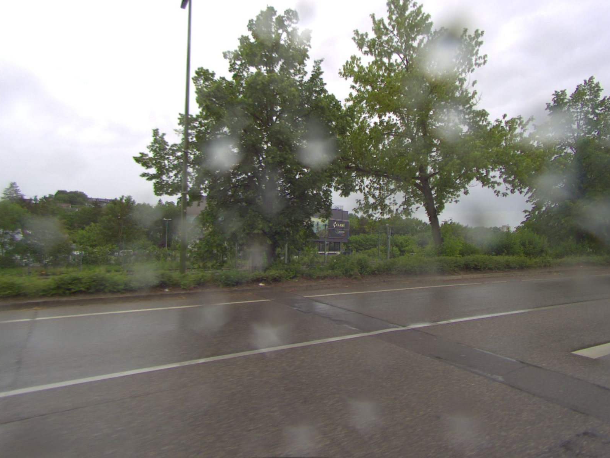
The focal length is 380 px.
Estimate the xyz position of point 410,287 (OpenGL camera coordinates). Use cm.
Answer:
(281, -151, -1008)

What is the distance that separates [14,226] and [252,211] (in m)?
48.7

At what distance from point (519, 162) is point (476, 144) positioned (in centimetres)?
197

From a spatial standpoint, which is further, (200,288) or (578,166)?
(578,166)

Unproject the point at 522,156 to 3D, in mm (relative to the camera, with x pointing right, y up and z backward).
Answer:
(7381, 2356, -12999)

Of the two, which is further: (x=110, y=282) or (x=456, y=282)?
(x=456, y=282)

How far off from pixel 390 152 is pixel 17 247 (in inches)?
1932

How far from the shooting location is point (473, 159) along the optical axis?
547 inches

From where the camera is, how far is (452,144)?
41.8 feet

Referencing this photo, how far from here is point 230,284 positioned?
9.65 metres

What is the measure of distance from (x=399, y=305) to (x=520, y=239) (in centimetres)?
1283

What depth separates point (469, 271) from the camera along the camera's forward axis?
13.6 meters

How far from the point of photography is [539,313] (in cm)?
720

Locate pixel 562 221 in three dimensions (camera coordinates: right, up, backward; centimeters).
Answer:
(1283, 34, -1919)

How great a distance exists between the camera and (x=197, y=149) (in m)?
12.9

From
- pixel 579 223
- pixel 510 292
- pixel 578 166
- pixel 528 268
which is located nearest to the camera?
pixel 510 292

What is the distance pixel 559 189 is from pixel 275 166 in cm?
1864

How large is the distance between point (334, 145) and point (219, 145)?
145 inches

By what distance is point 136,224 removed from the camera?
195 feet

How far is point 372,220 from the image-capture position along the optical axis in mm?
18726

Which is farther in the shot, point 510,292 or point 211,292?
point 510,292

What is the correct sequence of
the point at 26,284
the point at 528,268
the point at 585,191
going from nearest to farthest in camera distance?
the point at 26,284
the point at 528,268
the point at 585,191

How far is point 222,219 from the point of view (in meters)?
11.8
